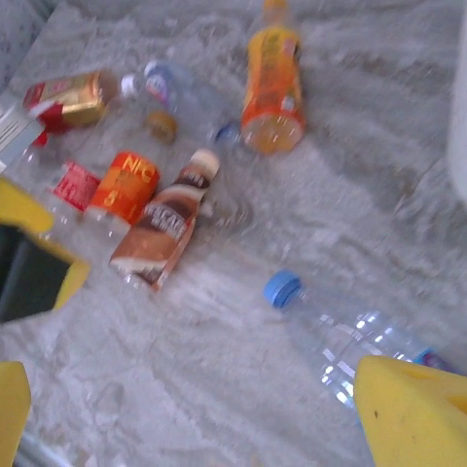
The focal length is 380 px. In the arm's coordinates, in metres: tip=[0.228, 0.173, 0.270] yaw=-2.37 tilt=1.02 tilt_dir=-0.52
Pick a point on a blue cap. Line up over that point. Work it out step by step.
Blue cap: pixel (283, 289)
Going straight down, the gripper lands at: (324, 423)
Offset right in the picture ≈ -0.008 m
Offset up in the picture ≈ 0.095 m
Picture right, in the arm's axes = (cos(yaw), sin(yaw)) = (cos(-2.37), sin(-2.37)) = (-0.717, -0.697)
Picture up, in the arm's axes = (-sin(yaw), cos(yaw)) = (0.697, -0.717)
Move = offset right * picture right + offset up * picture up = -0.008 * (-0.717, -0.697) + 0.095 * (0.697, -0.717) = (0.072, -0.063) m
Goal = tip + move = (0.228, 0.173) + (0.072, -0.063) = (0.300, 0.110) m
Length of the move = sqrt(0.072^2 + (-0.063)^2) = 0.096 m
Lined up already (within 0.02 m)? 0.096 >= 0.02, so no
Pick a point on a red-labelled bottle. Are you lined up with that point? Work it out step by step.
Red-labelled bottle: pixel (74, 185)
Going straight down, the gripper lands at: (324, 423)
Offset right in the picture ≈ -0.228 m
Offset up in the picture ≈ 0.258 m
Picture right, in the arm's axes = (cos(yaw), sin(yaw)) = (cos(-2.37), sin(-2.37)) = (-0.717, -0.697)
Picture up, in the arm's axes = (-sin(yaw), cos(yaw)) = (0.697, -0.717)
Move = offset right * picture right + offset up * picture up = -0.228 * (-0.717, -0.697) + 0.258 * (0.697, -0.717) = (0.343, -0.026) m
Goal = tip + move = (0.228, 0.173) + (0.343, -0.026) = (0.571, 0.147) m
Length of the move = sqrt(0.343^2 + (-0.026)^2) = 0.344 m
Lined up (within 0.02 m)? 0.344 >= 0.02, so no
